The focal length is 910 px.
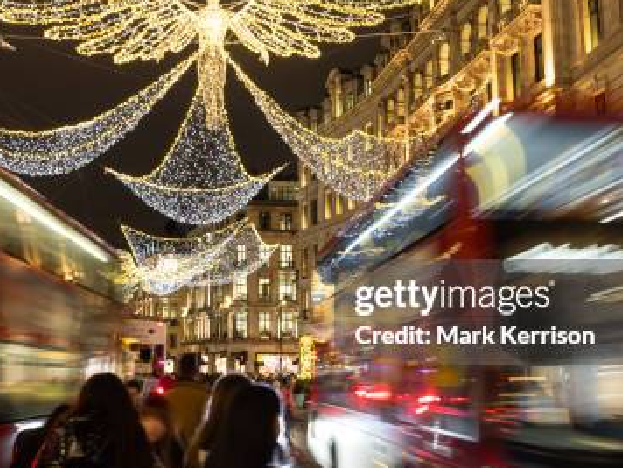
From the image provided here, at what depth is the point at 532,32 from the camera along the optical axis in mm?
32918

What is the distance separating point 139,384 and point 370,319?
4584 mm

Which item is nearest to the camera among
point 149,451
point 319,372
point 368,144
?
point 149,451

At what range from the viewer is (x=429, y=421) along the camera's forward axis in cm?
805

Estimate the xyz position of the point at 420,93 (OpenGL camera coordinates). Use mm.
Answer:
(5312, 6841, -44905)

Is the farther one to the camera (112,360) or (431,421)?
(112,360)

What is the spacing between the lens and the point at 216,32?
15.1 meters

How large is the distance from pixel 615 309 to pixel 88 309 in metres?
10.6

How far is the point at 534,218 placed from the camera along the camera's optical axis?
22.6 feet

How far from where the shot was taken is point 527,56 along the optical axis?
33.2m

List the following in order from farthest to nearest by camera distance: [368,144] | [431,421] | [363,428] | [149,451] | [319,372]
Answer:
[368,144] > [319,372] > [363,428] > [431,421] > [149,451]

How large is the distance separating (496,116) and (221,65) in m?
9.65

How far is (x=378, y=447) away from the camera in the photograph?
34.7 feet

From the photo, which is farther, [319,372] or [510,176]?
[319,372]

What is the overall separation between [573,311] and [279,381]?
138 ft

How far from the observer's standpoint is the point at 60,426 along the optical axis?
169 inches

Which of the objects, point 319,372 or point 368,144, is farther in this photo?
point 368,144

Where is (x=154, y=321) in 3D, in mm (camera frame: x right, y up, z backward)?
(-5067, -2831, -29407)

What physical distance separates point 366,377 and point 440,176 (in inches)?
152

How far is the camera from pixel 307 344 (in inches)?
1542

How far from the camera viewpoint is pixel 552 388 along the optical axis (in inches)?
246

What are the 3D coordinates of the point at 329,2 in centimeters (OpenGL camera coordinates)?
(30, 371, -1461)

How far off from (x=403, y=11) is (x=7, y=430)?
43715mm
